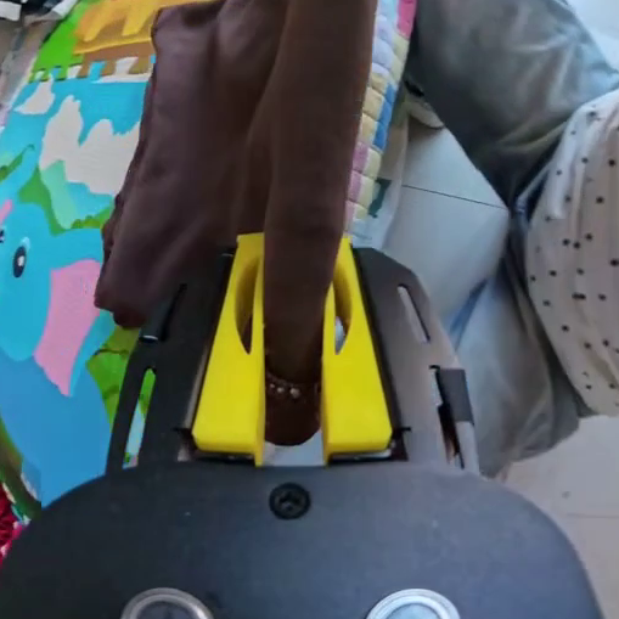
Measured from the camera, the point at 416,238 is 1.015 meters away.
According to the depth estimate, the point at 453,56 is 0.423 meters from the camera.
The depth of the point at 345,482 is 0.056 meters.
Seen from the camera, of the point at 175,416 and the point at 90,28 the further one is the point at 90,28.
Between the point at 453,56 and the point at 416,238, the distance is 0.628 meters.
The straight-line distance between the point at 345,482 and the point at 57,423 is 0.558 meters.
